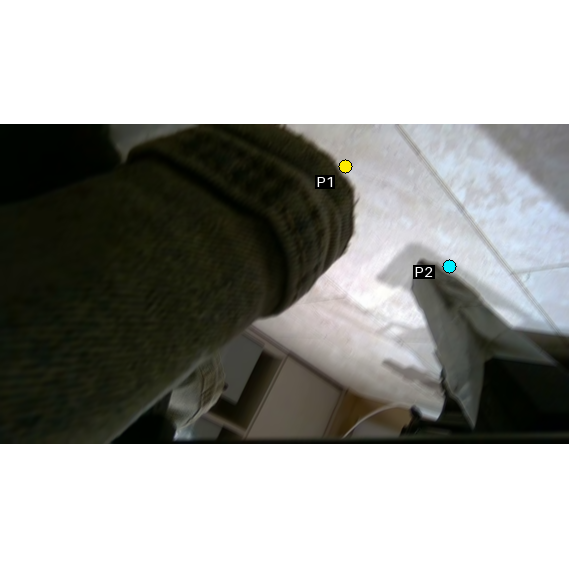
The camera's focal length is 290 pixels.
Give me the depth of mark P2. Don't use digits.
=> Forty-one centimetres.
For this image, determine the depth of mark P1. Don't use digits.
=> Thirty-eight centimetres.
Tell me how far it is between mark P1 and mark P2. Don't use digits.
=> Twenty-one centimetres.
